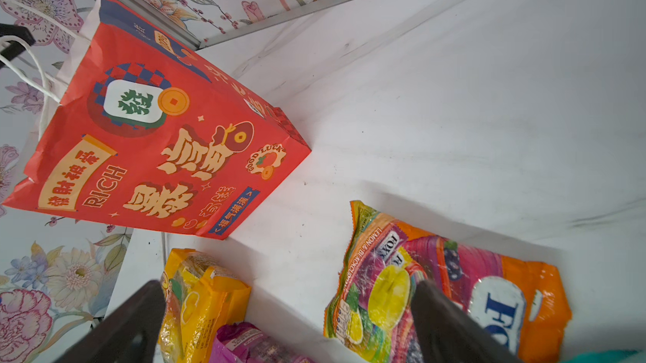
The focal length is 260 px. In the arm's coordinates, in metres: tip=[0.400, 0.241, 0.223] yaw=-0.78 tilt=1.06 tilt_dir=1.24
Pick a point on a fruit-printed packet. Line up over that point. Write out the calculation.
Fruit-printed packet: pixel (508, 292)
Going straight down, the gripper lands at: (418, 283)
Offset right in the image: about 0.066 m
Offset up in the image: about -0.005 m
Image right, in the arm's axes = (cos(yaw), sin(yaw)) = (cos(-0.78), sin(-0.78)) = (0.711, -0.703)
Image up, in the arm's axes = (-sin(yaw), cos(yaw)) = (0.703, 0.711)
Move = offset right * image right + offset up * image up = 0.066 * (0.711, -0.703) + (-0.005) * (0.703, 0.711) = (0.043, -0.050) m
Target = tip + move = (0.400, 0.241) + (0.043, -0.050) = (0.443, 0.191) m
Length of the move = sqrt(0.043^2 + (-0.050)^2) = 0.066 m
Lined up before the move (within 0.02 m)? 0.066 >= 0.02, so no
